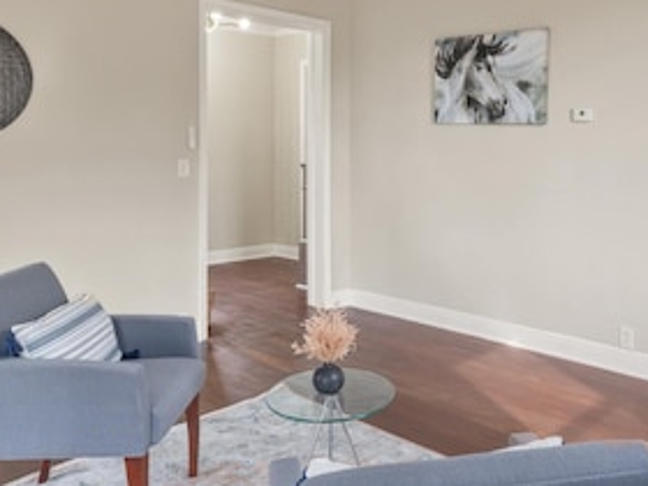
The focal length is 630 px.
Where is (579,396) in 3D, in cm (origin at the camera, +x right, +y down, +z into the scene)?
(140, 82, 335)

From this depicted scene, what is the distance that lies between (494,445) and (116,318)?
1744mm

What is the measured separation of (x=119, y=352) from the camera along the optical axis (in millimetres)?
2709

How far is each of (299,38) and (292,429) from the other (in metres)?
5.39

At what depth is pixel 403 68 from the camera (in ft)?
15.8

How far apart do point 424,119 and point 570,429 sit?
8.33 feet

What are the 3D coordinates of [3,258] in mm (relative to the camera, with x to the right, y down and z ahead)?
(-1708, 53, 3803)

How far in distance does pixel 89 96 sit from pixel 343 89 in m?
2.06

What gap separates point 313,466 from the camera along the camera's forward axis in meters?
1.28

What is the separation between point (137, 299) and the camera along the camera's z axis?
14.1 feet

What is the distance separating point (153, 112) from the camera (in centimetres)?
422

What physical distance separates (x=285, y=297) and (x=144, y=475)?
367cm

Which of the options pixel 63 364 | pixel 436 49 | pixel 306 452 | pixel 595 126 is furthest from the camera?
pixel 436 49

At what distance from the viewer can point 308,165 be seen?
5.49 meters

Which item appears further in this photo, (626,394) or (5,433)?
(626,394)

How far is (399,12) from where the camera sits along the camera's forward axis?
4778mm

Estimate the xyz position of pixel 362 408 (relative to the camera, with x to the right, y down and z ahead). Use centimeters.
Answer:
(16, 57, 232)

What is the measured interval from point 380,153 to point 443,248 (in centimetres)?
97

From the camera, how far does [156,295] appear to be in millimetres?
4370

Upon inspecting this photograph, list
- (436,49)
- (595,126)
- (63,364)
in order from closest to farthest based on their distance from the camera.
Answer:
(63,364) → (595,126) → (436,49)

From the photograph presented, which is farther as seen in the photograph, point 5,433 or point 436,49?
point 436,49

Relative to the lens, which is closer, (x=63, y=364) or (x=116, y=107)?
(x=63, y=364)

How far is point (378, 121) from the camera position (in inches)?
200
